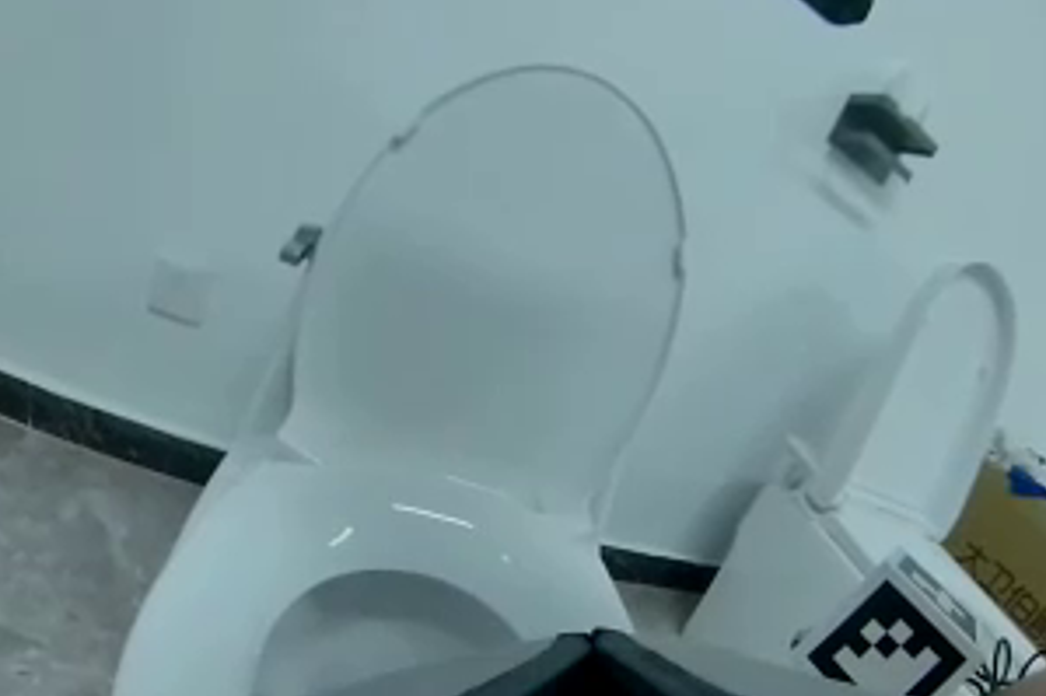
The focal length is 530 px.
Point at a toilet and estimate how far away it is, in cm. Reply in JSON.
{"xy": [379, 526], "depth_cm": 41.1}
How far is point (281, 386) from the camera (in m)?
0.45
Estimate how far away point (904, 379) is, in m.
0.82
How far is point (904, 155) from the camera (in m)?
0.87
